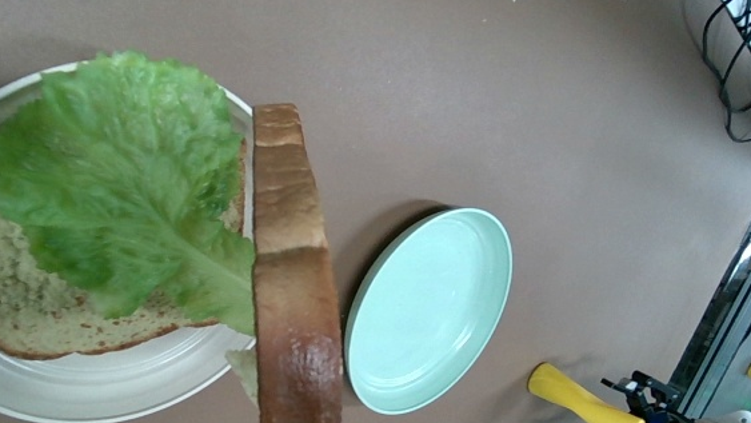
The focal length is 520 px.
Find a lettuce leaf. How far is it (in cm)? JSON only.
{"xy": [115, 170], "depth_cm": 17.2}
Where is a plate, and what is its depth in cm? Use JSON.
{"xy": [430, 300], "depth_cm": 47.9}
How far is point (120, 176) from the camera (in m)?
0.173
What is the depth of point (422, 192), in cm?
42.3
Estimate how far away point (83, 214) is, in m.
0.177
